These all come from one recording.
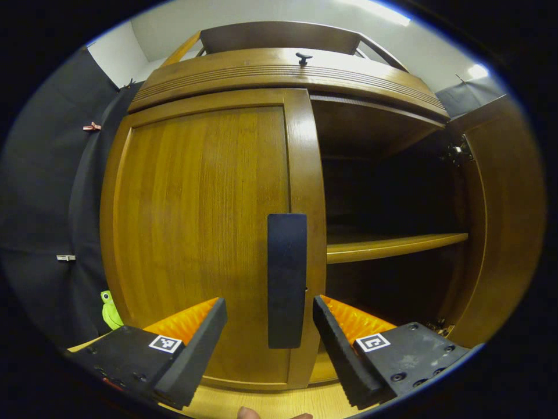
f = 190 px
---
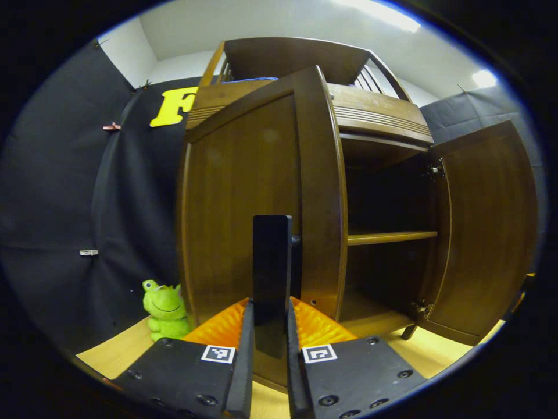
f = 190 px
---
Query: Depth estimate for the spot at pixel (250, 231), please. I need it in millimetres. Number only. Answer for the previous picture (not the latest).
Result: 184
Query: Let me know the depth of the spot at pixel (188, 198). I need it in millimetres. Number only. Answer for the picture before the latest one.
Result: 182
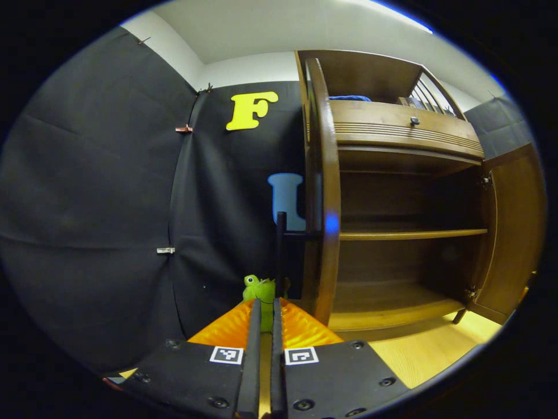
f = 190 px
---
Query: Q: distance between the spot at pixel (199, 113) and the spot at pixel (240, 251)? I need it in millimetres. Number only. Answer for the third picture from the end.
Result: 191
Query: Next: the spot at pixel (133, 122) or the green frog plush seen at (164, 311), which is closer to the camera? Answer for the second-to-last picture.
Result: green frog plush seen at (164, 311)
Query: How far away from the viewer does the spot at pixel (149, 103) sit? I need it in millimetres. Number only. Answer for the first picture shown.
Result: 180
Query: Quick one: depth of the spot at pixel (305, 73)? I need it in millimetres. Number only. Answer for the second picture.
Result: 150
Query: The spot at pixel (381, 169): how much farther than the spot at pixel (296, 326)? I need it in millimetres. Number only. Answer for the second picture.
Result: 484
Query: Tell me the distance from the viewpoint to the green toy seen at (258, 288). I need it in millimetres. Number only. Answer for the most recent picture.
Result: 493
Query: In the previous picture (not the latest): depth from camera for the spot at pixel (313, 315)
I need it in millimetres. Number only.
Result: 97
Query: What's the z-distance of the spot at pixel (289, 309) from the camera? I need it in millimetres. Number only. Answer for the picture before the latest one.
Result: 108
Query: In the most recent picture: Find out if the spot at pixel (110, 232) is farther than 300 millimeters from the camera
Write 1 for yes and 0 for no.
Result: 1
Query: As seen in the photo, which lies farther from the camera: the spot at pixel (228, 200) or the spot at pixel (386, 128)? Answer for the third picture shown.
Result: spot at pixel (228, 200)
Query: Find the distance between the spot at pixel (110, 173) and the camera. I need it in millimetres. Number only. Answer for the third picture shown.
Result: 446
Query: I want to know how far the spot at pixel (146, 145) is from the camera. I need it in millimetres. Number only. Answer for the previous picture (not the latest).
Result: 699
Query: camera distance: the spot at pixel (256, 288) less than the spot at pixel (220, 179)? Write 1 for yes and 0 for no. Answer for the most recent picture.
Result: 1
